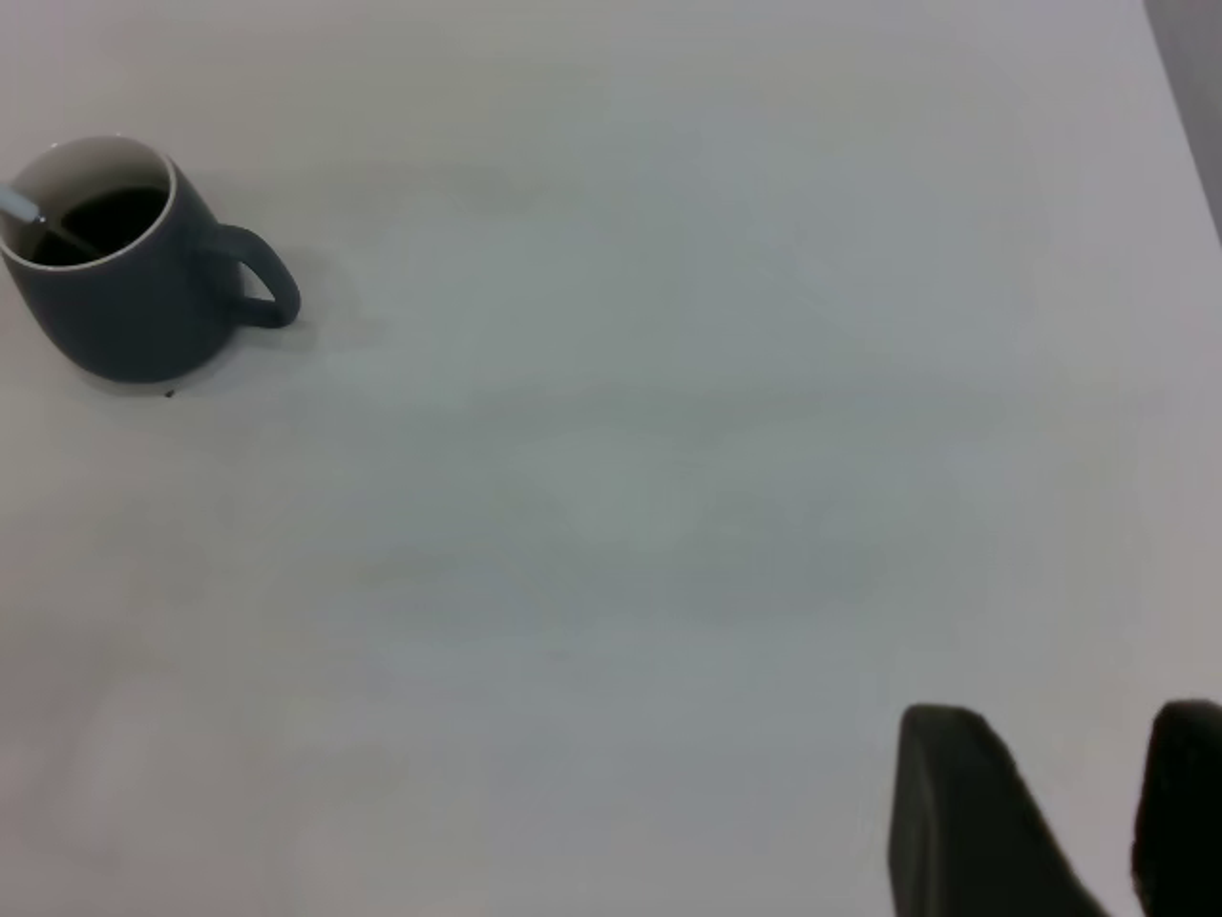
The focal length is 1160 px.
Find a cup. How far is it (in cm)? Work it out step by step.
Position in the image: (125, 287)
Endpoints: (43, 327), (207, 209)
Apparent size = sqrt((207 - 43)**2 + (327 - 209)**2) = 202 px
True size ~ 9.3 cm
Distance from the camera = focal length * true size / apparent size = 1160 * 9.3 / 202 = 53.4 cm
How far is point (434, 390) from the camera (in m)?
0.56
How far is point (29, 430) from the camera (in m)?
0.55
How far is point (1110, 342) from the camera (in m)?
0.57
